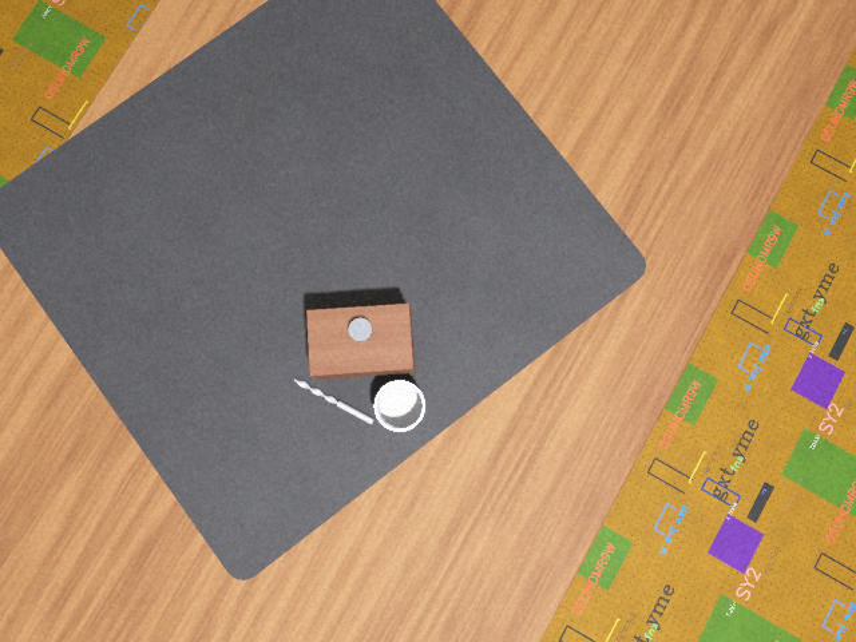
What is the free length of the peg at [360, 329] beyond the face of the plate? Roughly 0.3 in
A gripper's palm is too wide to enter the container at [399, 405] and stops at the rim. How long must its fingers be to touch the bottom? Roughly 1.1 in
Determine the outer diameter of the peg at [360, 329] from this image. Roughly 0.7 in
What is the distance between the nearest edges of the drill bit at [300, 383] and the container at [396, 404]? Roughly 0.2 in
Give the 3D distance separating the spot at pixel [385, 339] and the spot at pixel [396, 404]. Roughly 2.8 in
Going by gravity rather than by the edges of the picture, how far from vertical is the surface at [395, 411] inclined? Roughly 90°
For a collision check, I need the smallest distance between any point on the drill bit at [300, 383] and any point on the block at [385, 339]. Roughly 0.3 in
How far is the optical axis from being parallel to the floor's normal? Roughly 7°
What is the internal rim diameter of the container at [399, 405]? Roughly 1.3 in
